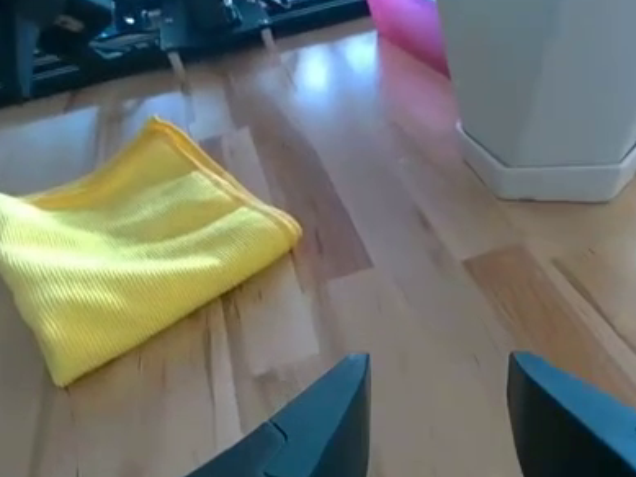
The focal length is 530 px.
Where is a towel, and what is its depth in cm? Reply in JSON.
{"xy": [121, 247], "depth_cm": 32.2}
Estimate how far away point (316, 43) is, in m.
0.595
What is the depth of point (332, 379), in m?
0.090
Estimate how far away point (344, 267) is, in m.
0.305
